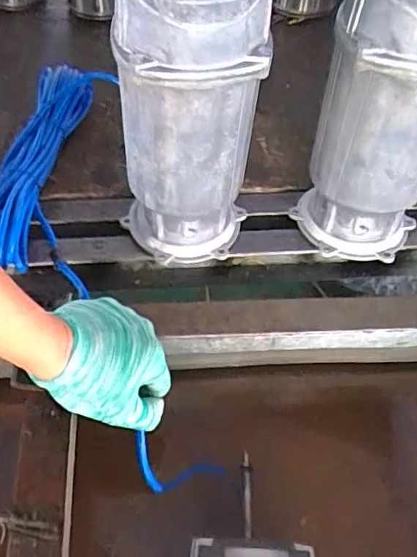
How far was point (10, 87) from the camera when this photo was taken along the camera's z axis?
82.3 cm

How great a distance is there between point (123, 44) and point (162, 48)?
0.046 metres

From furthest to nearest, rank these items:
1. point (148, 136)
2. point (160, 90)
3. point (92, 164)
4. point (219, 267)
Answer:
1. point (92, 164)
2. point (219, 267)
3. point (148, 136)
4. point (160, 90)

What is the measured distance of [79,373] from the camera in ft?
1.434

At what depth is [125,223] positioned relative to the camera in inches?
24.85

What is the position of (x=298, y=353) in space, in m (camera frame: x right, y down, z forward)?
(0.097, 0.080, 0.603)

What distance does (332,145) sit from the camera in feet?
1.802

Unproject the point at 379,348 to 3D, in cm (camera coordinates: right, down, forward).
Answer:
(18.4, 7.5, 60.8)

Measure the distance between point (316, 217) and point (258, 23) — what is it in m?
0.280

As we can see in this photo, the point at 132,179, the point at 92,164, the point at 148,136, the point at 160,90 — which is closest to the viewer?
the point at 160,90

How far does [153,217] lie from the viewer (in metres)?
0.589

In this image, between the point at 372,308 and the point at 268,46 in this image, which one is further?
the point at 372,308

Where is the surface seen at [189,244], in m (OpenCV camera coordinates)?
(-0.021, -0.037, 0.601)

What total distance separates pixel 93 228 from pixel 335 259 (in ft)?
0.911

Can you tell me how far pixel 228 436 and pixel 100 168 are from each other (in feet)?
1.221

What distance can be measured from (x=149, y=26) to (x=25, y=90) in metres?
0.493

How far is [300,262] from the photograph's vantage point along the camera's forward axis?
2.086ft

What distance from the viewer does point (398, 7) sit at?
1.392ft

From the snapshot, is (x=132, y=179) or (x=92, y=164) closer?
(x=132, y=179)

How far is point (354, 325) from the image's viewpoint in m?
0.576

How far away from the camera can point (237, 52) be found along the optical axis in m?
0.416

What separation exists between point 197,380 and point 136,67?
1.144 ft

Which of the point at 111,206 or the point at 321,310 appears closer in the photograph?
the point at 321,310
